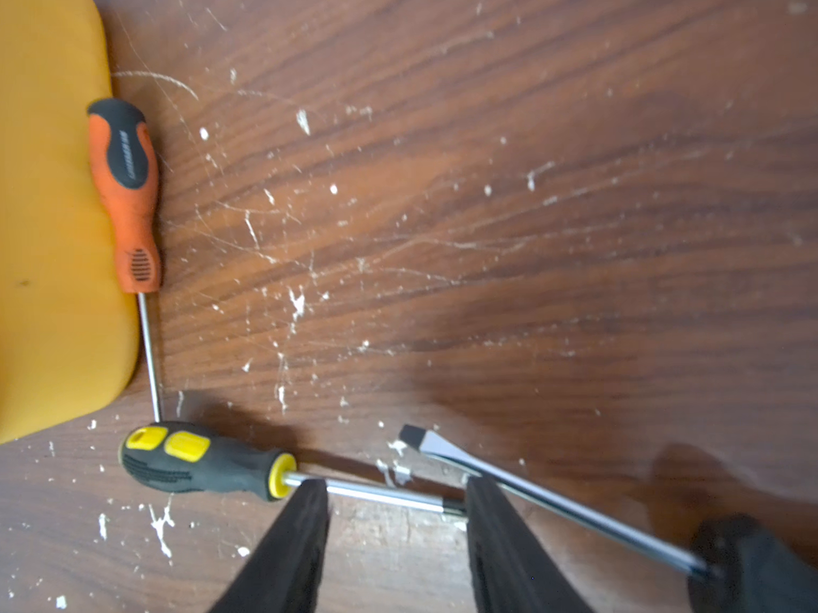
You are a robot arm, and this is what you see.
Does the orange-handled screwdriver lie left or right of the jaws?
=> Relative to my fingers, the orange-handled screwdriver is on my left.
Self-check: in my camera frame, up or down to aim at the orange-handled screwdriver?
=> To line up on the orange-handled screwdriver, the camera view shows the gripper should go up.
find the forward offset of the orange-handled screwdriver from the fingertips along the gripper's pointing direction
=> To be level with the orange-handled screwdriver, the gripper must still advance 11 cm.
